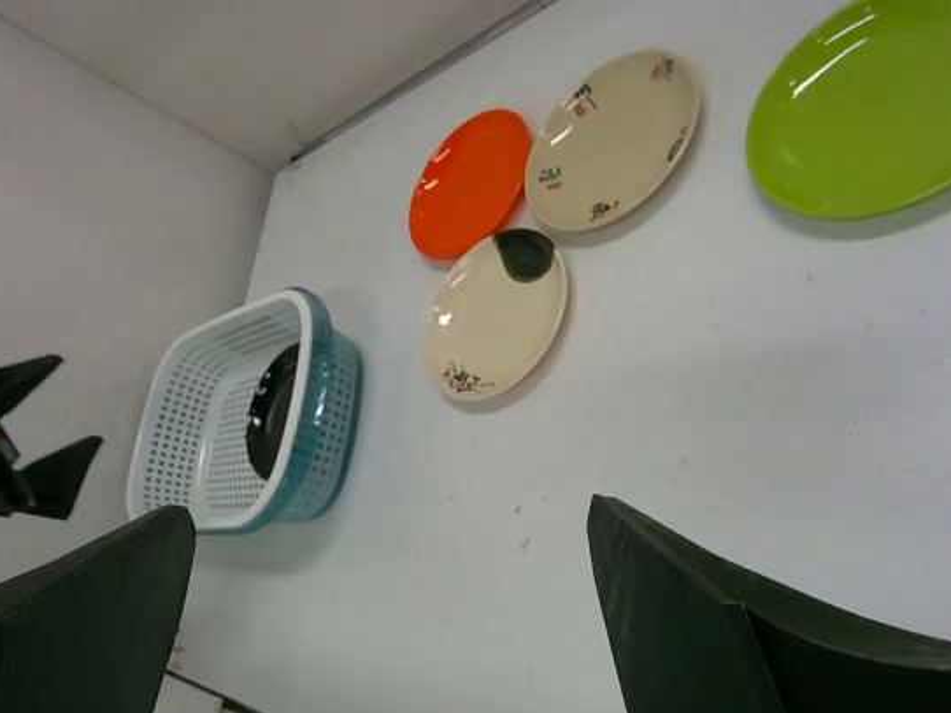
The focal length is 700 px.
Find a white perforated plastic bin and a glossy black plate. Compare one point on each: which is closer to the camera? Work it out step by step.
White perforated plastic bin: at (211, 424), depth ~ 90.2 cm
Glossy black plate: at (271, 408), depth ~ 75.3 cm
Compare the depths: 75.3 < 90.2
Closer: glossy black plate
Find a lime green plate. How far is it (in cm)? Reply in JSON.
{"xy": [867, 108], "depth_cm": 39.8}
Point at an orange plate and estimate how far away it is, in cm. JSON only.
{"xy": [469, 181], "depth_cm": 65.1}
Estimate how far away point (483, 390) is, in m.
0.563
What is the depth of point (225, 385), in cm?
89.7
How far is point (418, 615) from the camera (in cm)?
55.1
